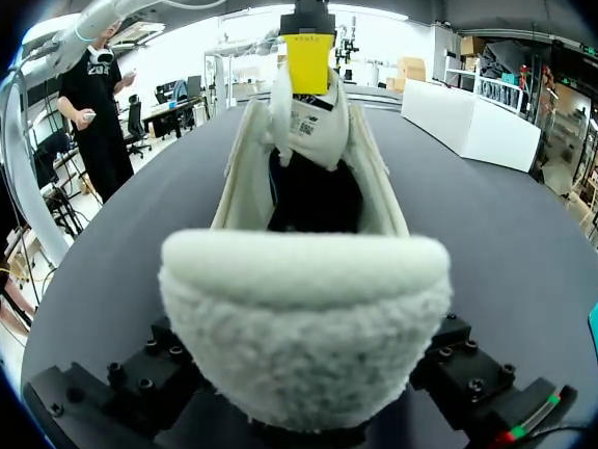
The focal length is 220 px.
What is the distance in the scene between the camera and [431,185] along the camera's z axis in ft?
0.857

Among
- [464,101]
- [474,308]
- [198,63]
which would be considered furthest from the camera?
[198,63]

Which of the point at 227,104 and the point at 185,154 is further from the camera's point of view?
the point at 227,104

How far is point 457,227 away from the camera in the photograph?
19.4cm

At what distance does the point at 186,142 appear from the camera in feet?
1.487

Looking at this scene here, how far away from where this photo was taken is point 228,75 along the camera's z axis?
1.624m

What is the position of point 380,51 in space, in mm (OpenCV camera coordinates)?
(1451, -3236, 2898)

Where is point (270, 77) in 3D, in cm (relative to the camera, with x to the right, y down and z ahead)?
(-59.7, -284.4, 351.7)

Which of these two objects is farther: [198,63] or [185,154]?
[198,63]

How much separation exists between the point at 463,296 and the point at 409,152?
1.018 ft

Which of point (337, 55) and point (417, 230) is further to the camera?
point (337, 55)

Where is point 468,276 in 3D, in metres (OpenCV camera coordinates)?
(0.146, 0.046, 0.143)

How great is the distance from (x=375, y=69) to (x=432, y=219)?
393.6 centimetres

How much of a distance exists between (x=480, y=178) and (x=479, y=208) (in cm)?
12.8

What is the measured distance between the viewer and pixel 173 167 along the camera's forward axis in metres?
0.336

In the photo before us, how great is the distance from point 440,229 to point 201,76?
2592 millimetres

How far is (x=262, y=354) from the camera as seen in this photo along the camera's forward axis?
0.136 ft

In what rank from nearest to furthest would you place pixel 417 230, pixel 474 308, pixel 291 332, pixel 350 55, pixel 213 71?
pixel 291 332 < pixel 474 308 < pixel 417 230 < pixel 350 55 < pixel 213 71

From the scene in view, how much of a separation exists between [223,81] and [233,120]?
1.528 m

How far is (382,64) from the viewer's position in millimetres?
2846

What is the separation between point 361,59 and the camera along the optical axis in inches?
112.40

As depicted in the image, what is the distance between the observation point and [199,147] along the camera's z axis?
1.353 feet

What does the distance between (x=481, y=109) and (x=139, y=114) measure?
4.245 metres
